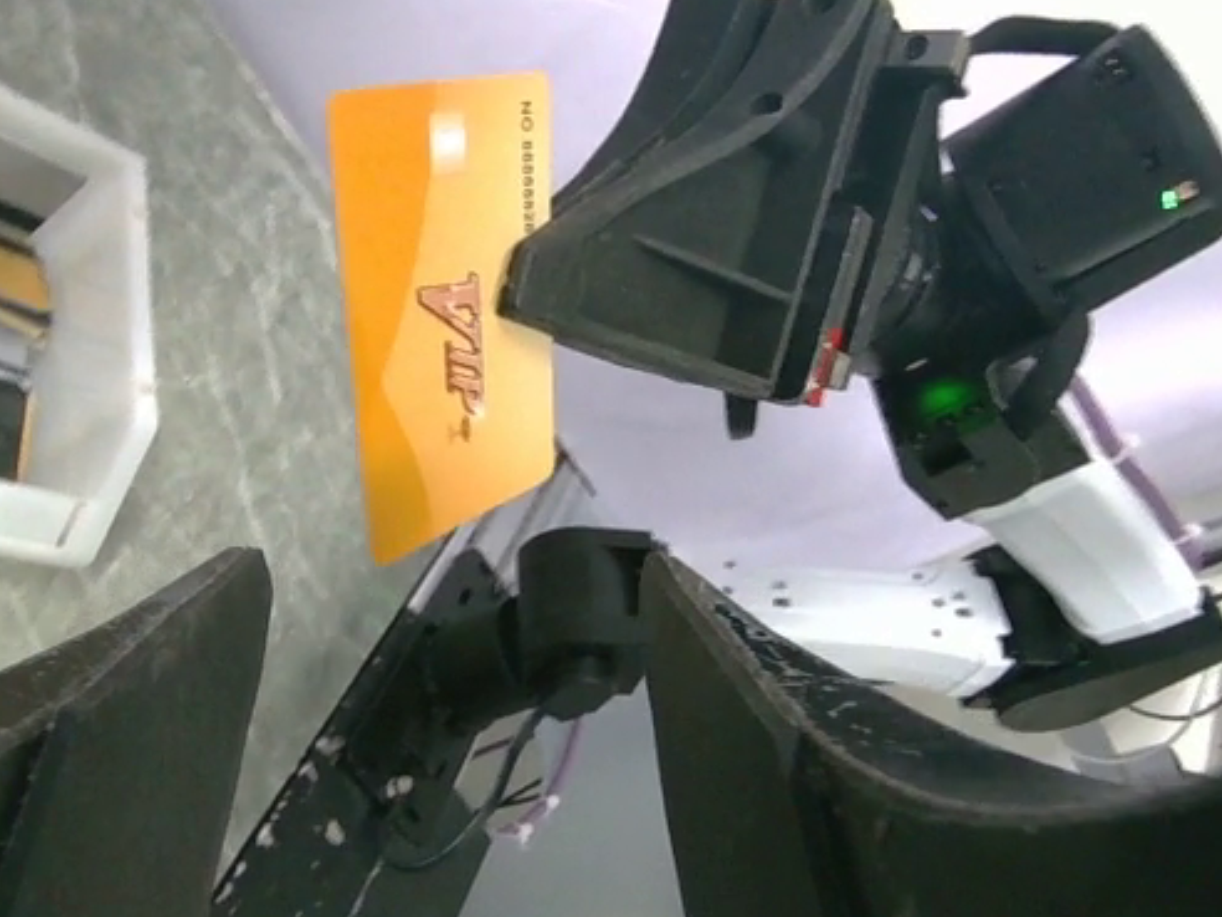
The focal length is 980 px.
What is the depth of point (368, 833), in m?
0.48
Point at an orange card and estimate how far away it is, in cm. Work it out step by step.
Position in the image: (440, 162)
Edges: (436, 83), (469, 519)
Apparent size = sqrt((469 - 436)^2 + (519 - 83)^2) = 437 px
Real size: about 8.2 cm
Depth = focal length * real size / apparent size = 980 * 8.2 / 437 = 18.4 cm
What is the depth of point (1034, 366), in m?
0.32
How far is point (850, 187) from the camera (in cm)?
24.2
